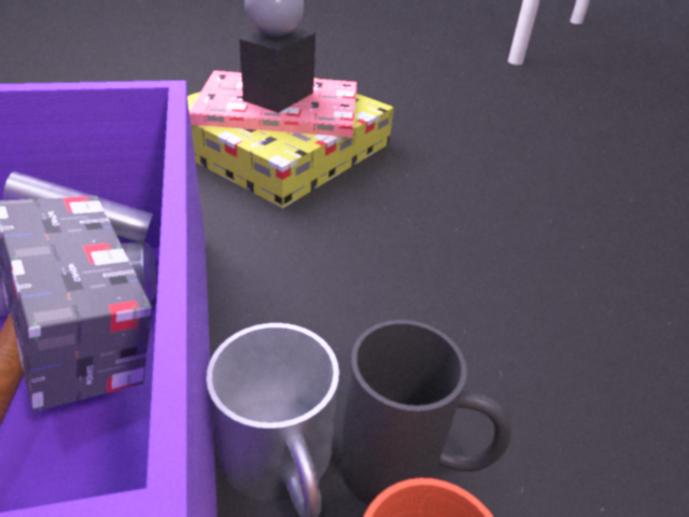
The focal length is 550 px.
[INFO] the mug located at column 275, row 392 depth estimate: 16.4 inches.
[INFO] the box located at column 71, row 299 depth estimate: 12.7 inches.
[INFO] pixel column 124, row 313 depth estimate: 12.9 inches.
